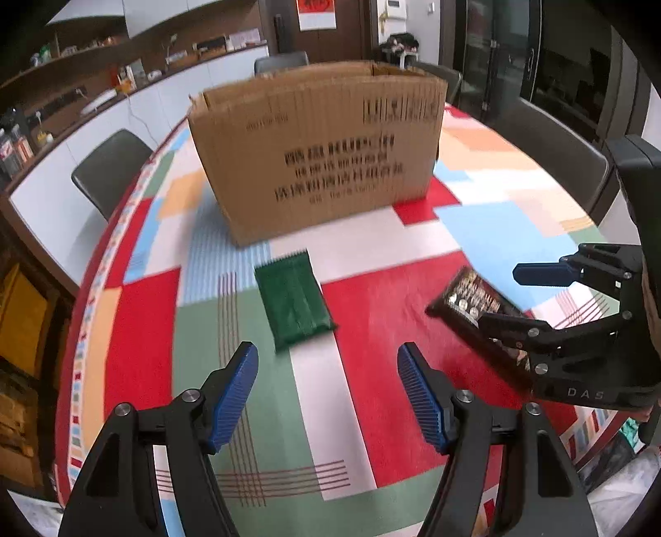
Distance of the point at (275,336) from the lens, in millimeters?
Roughly 195 mm.

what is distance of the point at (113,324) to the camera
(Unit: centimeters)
Roughly 21.3 cm.

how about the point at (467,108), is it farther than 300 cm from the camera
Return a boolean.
False

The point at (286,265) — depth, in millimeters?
Roughly 232 mm.

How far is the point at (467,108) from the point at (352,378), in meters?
Roughly 2.130 m.

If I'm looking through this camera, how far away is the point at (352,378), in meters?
Roughly 0.177 m.

